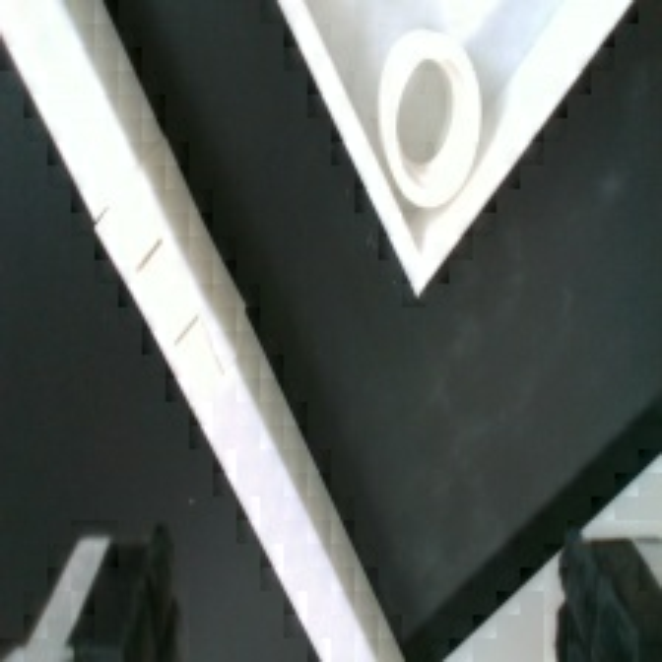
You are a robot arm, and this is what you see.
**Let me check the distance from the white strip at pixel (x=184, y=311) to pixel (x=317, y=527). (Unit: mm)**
75 mm

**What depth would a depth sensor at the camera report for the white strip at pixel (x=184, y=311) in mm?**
171 mm

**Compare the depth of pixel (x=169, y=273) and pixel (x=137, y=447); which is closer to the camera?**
Pixel (x=169, y=273)

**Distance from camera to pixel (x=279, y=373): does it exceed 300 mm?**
No

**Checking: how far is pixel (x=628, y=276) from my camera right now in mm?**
207 mm

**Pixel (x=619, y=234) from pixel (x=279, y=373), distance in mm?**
152 mm

